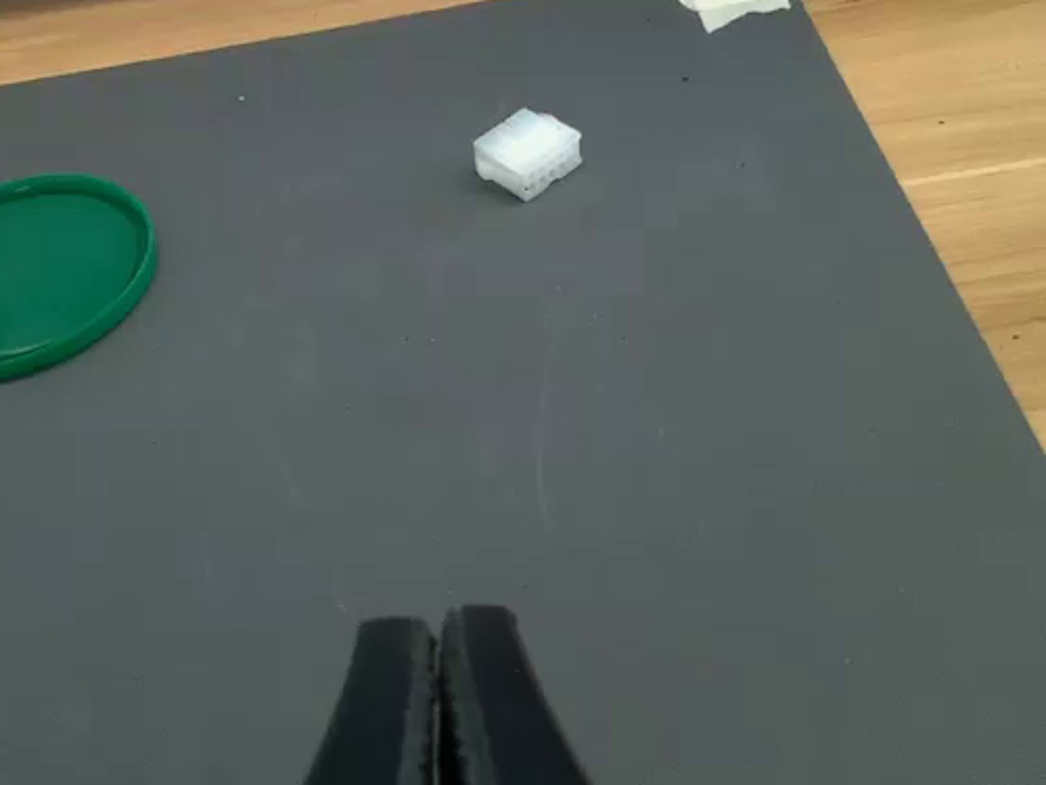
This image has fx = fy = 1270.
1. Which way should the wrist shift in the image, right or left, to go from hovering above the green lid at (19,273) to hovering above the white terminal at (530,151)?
right
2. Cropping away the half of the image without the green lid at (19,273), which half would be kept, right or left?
left
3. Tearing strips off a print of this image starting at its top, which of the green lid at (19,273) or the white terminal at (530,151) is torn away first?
the white terminal
